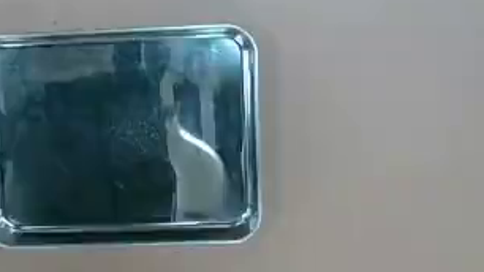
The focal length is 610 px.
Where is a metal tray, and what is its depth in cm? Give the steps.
Pixel: (114, 136)
Edges: (111, 31), (116, 243)
Apparent size = √((116 − 111)² + (243 − 31)²) = 212 px
Physical size ≈ 20.5 cm
Distance from the camera = focal length × physical size / apparent size = 610 × 20.5 / 212 = 59.0 cm
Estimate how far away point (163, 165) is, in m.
0.581
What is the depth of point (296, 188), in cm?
58.3
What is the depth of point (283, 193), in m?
0.585
